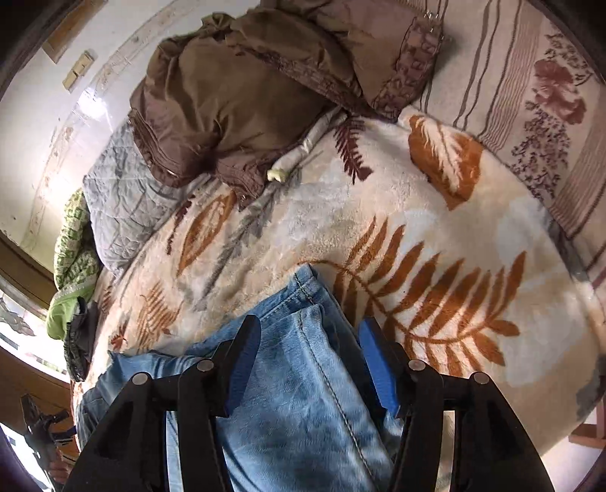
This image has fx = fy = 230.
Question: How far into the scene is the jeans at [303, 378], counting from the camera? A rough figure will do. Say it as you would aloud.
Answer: Six inches

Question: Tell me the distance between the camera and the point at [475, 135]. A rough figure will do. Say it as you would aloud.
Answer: Six inches

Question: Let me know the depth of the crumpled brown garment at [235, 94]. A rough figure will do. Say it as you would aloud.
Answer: Nine inches

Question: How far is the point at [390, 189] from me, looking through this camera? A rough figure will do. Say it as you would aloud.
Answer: Seven inches

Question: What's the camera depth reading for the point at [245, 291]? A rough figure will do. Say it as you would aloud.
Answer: Nine inches

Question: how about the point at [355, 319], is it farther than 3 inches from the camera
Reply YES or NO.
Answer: YES

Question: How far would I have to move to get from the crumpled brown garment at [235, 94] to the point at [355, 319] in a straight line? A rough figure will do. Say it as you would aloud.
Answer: Twelve inches

